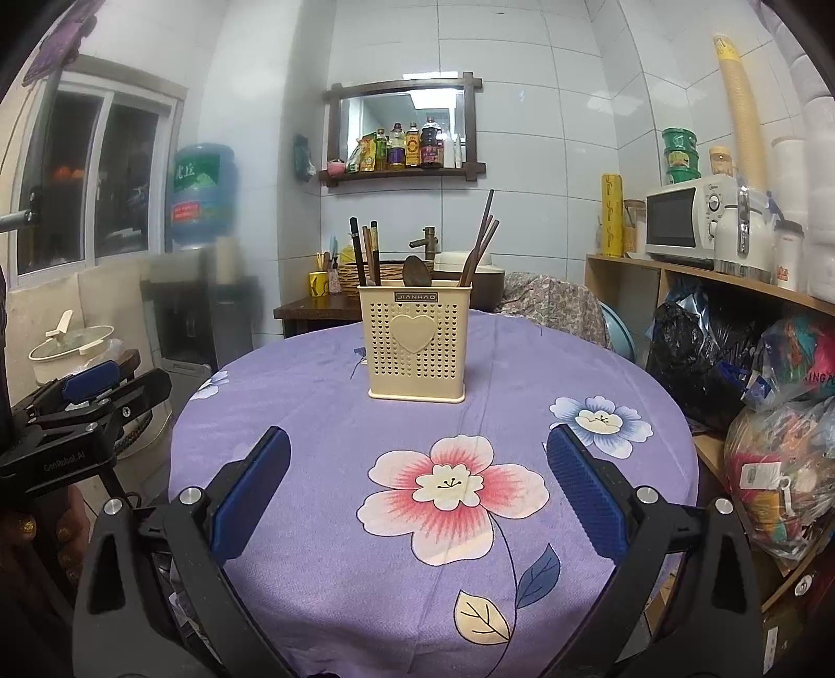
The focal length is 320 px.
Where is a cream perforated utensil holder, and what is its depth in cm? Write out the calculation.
Location: (416, 328)
Edge pixels: (365, 341), (466, 341)
Span in pixels = 466 - 365 = 101 px
True span: about 13.0 cm
Depth = focal length * true span / span in pixels = 320 * 13.0 / 101 = 41.2 cm
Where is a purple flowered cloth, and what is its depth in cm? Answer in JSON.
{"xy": [418, 540], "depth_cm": 20.7}
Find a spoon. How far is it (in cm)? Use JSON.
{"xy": [416, 274], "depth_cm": 41.6}
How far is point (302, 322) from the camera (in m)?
1.137
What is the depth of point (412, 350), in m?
0.408
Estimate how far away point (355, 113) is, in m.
1.303
